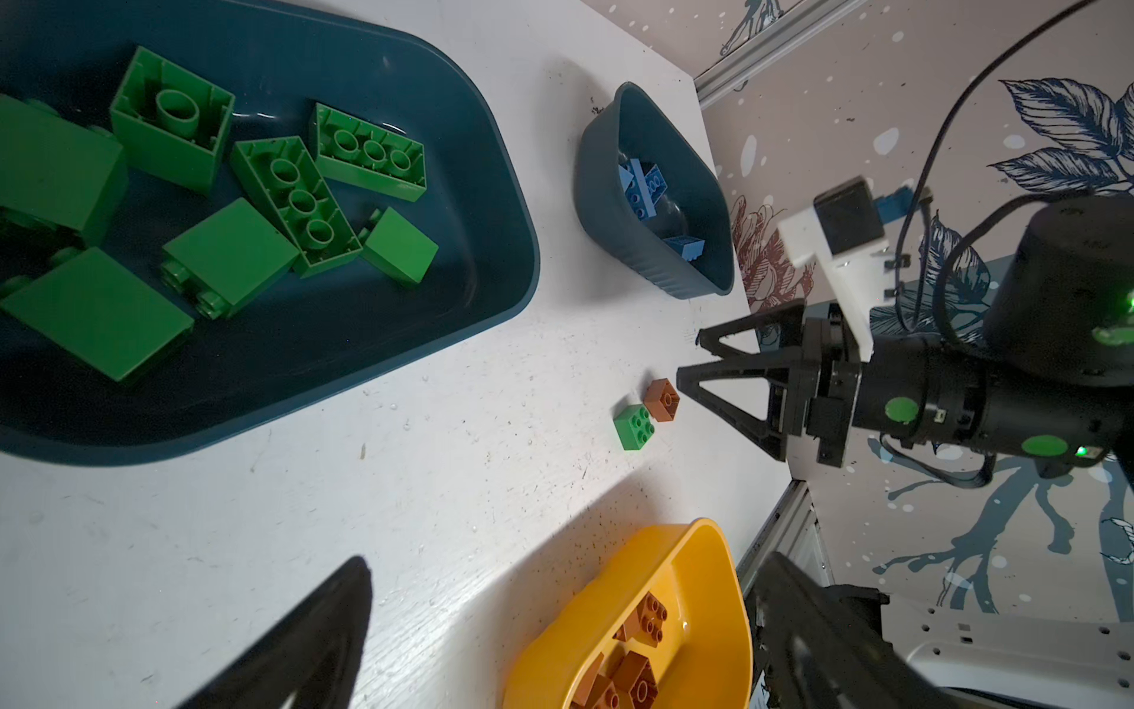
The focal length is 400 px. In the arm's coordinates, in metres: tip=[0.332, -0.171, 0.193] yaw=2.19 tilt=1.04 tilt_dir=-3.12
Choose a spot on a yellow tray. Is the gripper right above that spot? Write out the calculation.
Yellow tray: at (706, 594)
Spot straight below the gripper: (332, 528)
Error right in the picture ≈ 0.340 m
Error up in the picture ≈ -0.075 m
Picture right, in the arm's axes = (cos(yaw), sin(yaw)) = (cos(2.19), sin(2.19)) = (-0.580, 0.814)
Picture up, in the arm's axes = (-sin(yaw), cos(yaw)) = (-0.814, -0.580)
Move = error right × picture right + error up × picture up = 0.340 × (-0.580, 0.814) + (-0.075) × (-0.814, -0.580) = (-0.136, 0.320) m
New position = tip + move = (0.332, -0.171) + (-0.136, 0.320) = (0.196, 0.149) m
Length of the move = √((-0.136)² + 0.320²) = 0.348 m
Lined up (within 0.02 m)? 0.348 ≥ 0.02, so no
